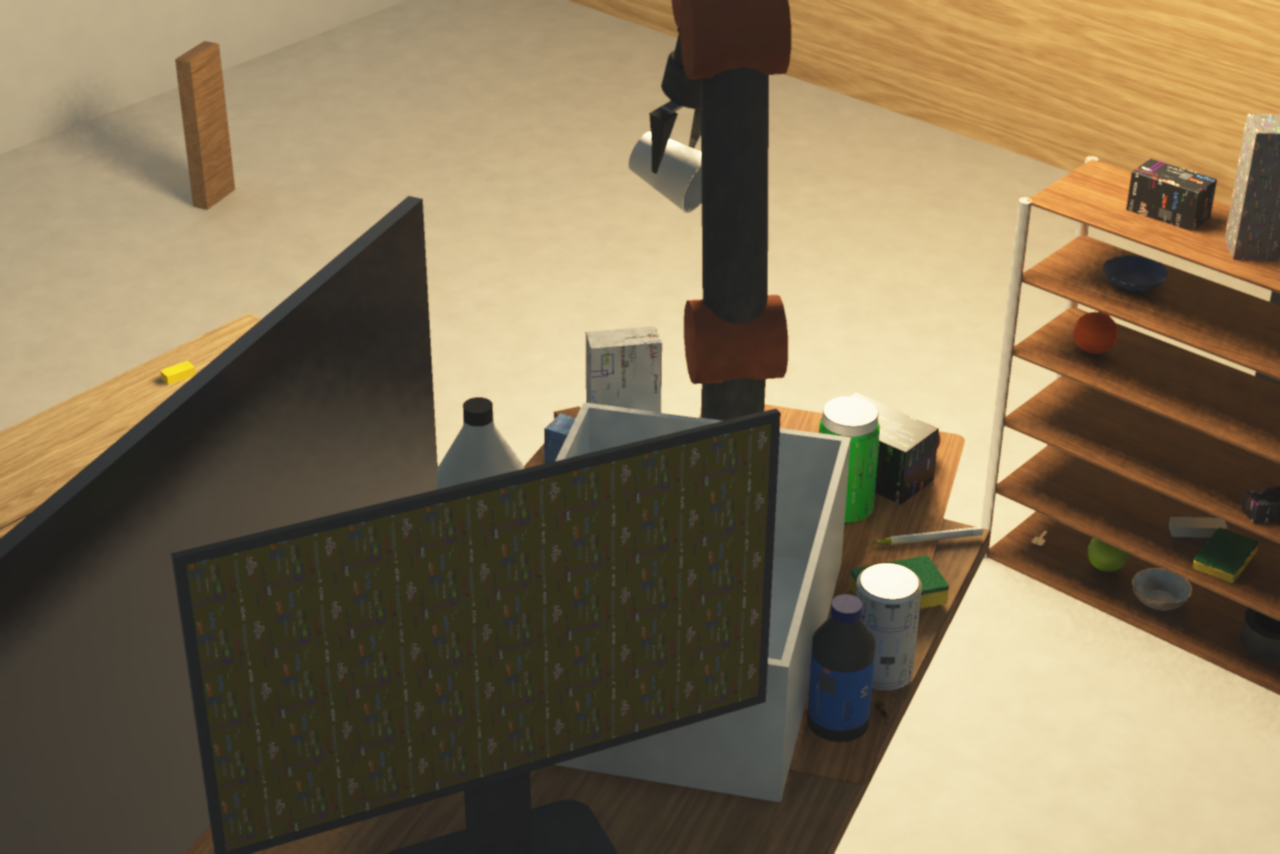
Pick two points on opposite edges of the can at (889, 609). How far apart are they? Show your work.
Physical size ≈ 13.3 cm
Edges: (889, 564), (889, 690)
Apparent size = 690 - 564 = 126 px
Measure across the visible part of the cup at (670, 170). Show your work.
Physical size ≈ 7.0 cm
Edges: (656, 189), (688, 147)
Apparent size = sqrt((688 - 656)^2 + (189 - 147)^2) = 53 px
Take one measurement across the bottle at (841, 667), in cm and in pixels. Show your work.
Physical size ≈ 6.1 cm
Edges: (811, 665), (873, 670)
Apparent size = sqrt((873 - 811)^2 + (670 - 665)^2) = 62 px
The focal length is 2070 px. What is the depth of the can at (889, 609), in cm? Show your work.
Distance = focal length * physical size / apparent size = 2070 * 13.3 / 126 = 218.5 cm
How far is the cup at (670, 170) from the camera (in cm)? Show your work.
Distance = focal length * physical size / apparent size = 2070 * 7.0 / 53 = 273.4 cm
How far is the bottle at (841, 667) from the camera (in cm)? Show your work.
Distance = focal length * physical size / apparent size = 2070 * 6.1 / 62 = 203.7 cm
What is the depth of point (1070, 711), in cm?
349.3
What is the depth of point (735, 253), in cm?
232.6
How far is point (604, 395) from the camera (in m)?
2.421
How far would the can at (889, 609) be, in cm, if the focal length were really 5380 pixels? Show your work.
Distance = focal length * physical size / apparent size = 5380 * 13.3 / 126 = 567.9 cm
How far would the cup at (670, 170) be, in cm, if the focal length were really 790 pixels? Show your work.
Distance = focal length * physical size / apparent size = 790 * 7.0 / 53 = 104.3 cm
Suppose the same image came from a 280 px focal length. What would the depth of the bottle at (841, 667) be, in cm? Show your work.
Distance = focal length * physical size / apparent size = 280 * 6.1 / 62 = 27.5 cm
